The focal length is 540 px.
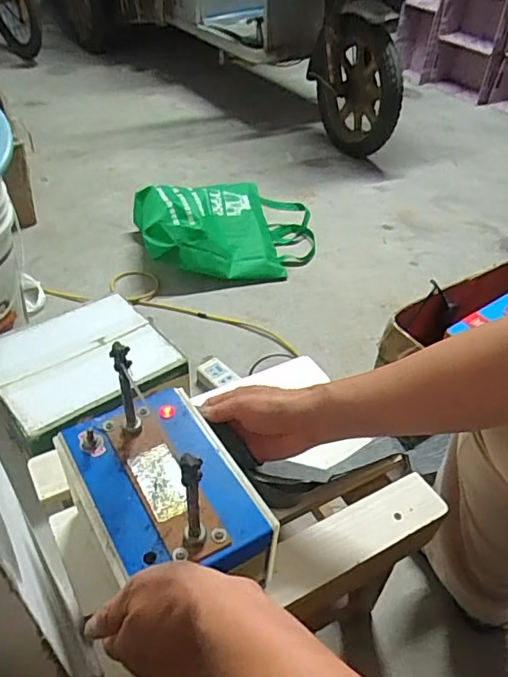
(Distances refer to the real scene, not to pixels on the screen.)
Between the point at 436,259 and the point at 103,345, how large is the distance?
89.5 centimetres

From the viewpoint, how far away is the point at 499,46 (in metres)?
2.089

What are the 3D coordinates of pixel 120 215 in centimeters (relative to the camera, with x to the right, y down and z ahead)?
(-36.6, -33.4, 149.3)

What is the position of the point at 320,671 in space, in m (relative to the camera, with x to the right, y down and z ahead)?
(0.031, 0.155, 0.240)

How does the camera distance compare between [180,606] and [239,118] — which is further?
[239,118]

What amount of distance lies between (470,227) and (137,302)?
0.939 meters

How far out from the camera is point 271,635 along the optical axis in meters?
0.263

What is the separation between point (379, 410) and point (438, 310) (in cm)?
50.6

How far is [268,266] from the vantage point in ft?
4.274

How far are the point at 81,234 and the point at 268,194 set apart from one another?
51.2cm

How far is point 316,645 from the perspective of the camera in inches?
10.24

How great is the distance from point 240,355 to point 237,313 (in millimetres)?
114

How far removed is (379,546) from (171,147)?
1.555 metres

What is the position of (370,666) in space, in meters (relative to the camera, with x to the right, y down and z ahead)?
(0.155, 0.435, 0.683)

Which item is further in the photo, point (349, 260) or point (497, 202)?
point (497, 202)

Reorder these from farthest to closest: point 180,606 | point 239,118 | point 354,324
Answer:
point 239,118, point 354,324, point 180,606

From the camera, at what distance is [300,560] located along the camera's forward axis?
0.507m

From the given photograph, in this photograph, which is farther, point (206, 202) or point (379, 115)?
point (379, 115)

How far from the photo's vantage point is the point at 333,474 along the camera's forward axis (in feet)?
1.853

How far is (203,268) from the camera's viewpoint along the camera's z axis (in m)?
1.235

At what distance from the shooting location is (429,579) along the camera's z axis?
761 millimetres

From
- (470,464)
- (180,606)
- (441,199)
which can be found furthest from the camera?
(441,199)

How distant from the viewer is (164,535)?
397 millimetres
